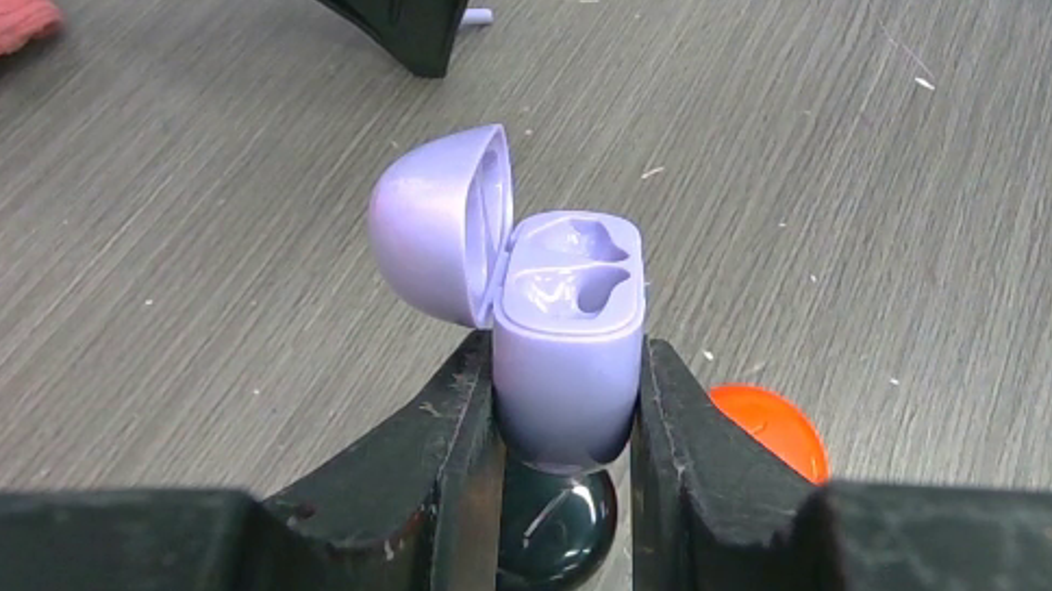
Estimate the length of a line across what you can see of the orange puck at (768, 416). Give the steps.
Actual size ≈ 3.6 cm
Edge pixels: (730, 385), (830, 466)
Size in pixels = √((830 − 730)² + (466 − 385)²) = 129 px
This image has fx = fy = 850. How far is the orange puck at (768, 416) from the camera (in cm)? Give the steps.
Depth = focal length × actual size / size in pixels = 850 × 3.6 / 129 = 23.7 cm
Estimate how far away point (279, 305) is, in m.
0.29
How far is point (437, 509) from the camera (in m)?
0.08
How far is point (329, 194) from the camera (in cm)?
31.1
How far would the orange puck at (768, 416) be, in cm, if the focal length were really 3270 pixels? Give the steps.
Depth = focal length × actual size / size in pixels = 3270 × 3.6 / 129 = 91.3 cm
